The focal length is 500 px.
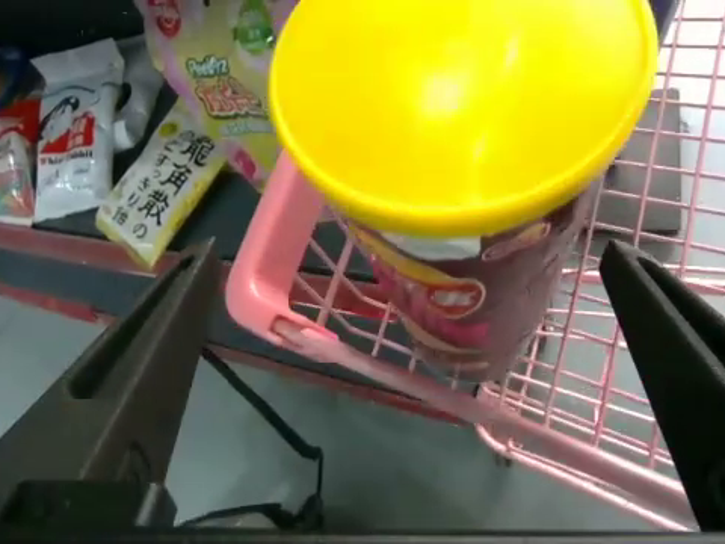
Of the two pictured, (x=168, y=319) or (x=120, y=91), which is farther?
(x=120, y=91)

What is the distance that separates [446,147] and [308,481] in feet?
3.114

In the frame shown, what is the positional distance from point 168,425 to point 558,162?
0.081 m

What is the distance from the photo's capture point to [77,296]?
1.158m

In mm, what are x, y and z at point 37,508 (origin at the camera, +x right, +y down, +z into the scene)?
(-40, 29, 61)

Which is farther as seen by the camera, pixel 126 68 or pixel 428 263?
pixel 126 68

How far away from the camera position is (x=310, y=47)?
93 mm

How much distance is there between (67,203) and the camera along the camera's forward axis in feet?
1.999

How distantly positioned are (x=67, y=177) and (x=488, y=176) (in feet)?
2.152

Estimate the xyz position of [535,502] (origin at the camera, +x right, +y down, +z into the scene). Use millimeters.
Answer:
(271, 361, 772)

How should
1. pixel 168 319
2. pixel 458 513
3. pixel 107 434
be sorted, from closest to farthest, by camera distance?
pixel 107 434, pixel 168 319, pixel 458 513

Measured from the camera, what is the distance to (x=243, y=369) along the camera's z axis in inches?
41.16

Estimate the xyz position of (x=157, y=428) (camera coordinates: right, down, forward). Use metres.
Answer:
(-0.035, 0.027, 0.086)

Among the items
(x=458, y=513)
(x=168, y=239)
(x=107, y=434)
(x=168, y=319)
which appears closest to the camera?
(x=107, y=434)

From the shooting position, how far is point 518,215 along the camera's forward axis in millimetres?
80

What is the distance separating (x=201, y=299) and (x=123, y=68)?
2.038 feet

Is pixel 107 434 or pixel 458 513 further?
pixel 458 513

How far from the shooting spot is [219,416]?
1.041m

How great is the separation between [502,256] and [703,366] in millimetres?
38

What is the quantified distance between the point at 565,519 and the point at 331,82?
33.25 inches

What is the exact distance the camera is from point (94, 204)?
0.589 meters

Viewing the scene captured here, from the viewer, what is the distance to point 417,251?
0.309 feet

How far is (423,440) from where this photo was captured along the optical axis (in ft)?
2.842
